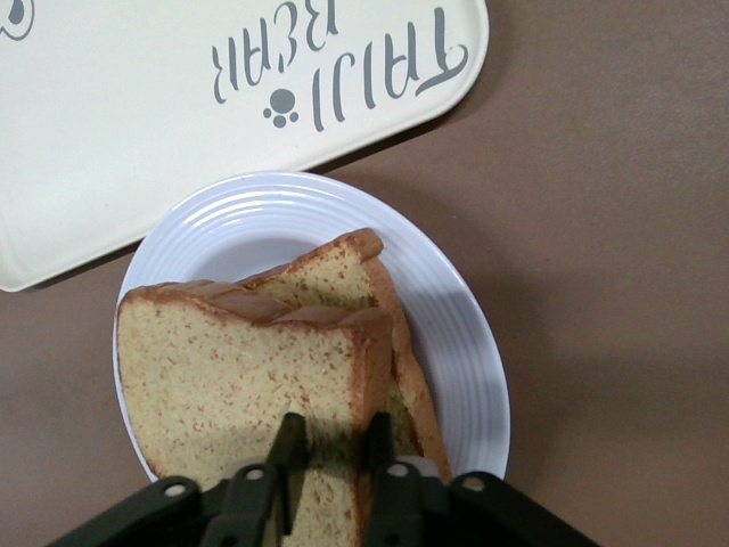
The distance from the camera to the pale round plate @ <467, 343> is 17.7 cm.
The distance from the camera to point <447, 107> is 18.8 cm.
The distance from the camera to point <21, 131> is 30.0 cm.
The distance from the camera to point <326, 391> is 14.5 cm.
The distance from the camera to point <357, 207> is 18.6 cm.
The distance from the camera to point <269, 482> is 11.2 cm.
Taking depth into account, the pale round plate @ <467, 343> and point <447, 107> are 10.0 cm apart.
The range from the camera to point <160, 416> is 18.6 cm.
